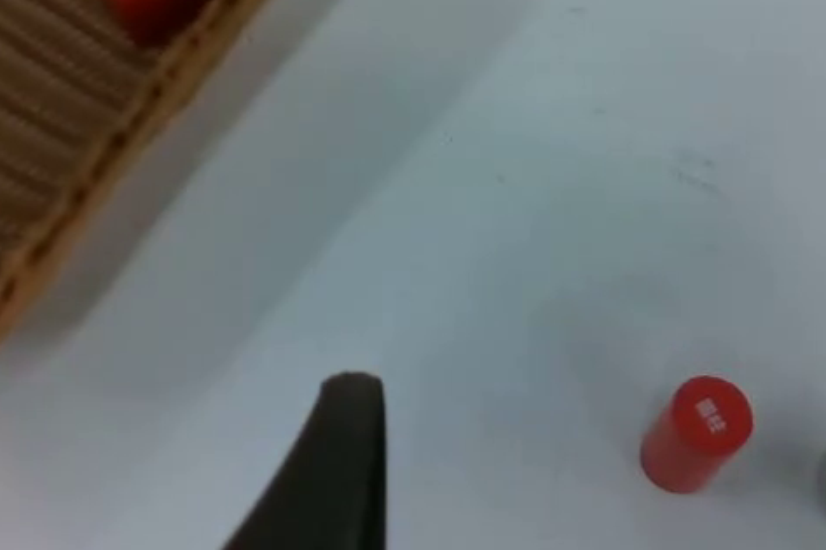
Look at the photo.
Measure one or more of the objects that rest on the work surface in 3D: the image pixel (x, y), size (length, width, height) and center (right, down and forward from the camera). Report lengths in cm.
- red cylinder: [708, 421]; [3.2, 2.8, 6.1]; [10.7, 6.4, 42.9] cm

